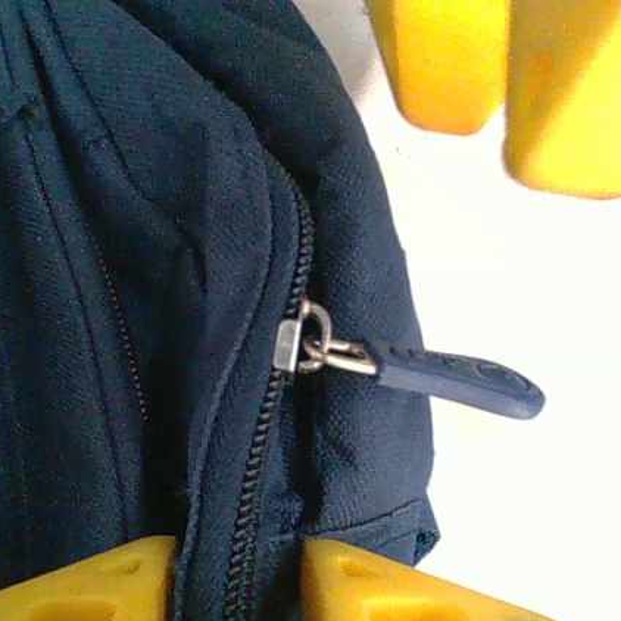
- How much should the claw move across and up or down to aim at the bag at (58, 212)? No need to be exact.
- To center the bag at (58, 212) on the tool axis, the gripper moves 3 cm to the left and 5 cm up.
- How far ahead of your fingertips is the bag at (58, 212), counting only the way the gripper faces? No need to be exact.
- Projected onto the approach axis, the distance from the fingertips to the bag at (58, 212) comes to 4 cm.
